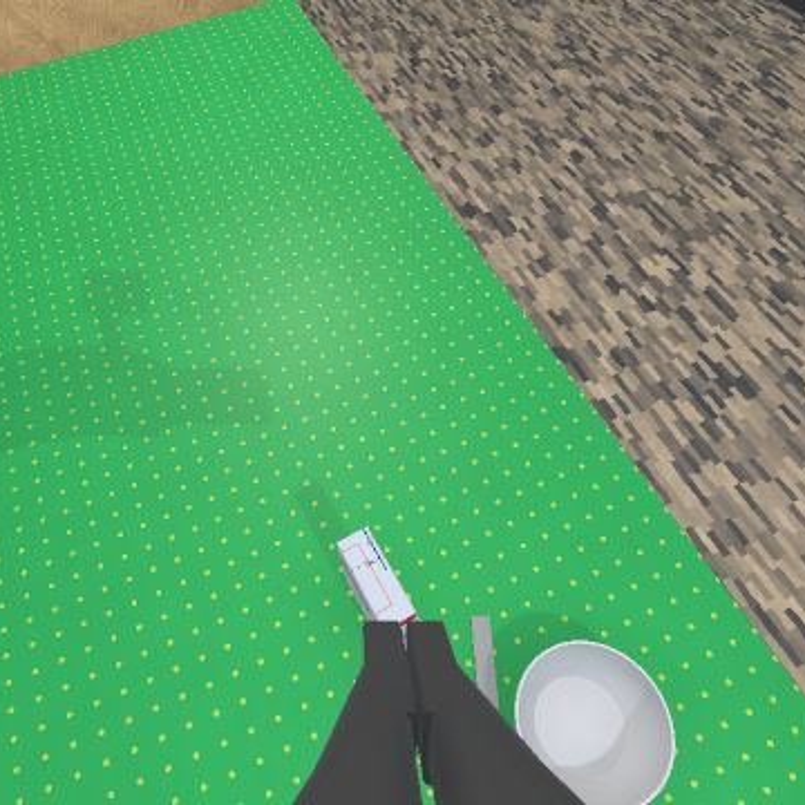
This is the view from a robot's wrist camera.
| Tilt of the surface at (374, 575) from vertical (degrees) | 90 degrees |
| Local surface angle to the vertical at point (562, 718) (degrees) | 90 degrees |
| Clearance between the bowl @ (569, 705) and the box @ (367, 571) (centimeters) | 7 centimeters |
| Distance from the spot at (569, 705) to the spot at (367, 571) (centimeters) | 16 centimeters |
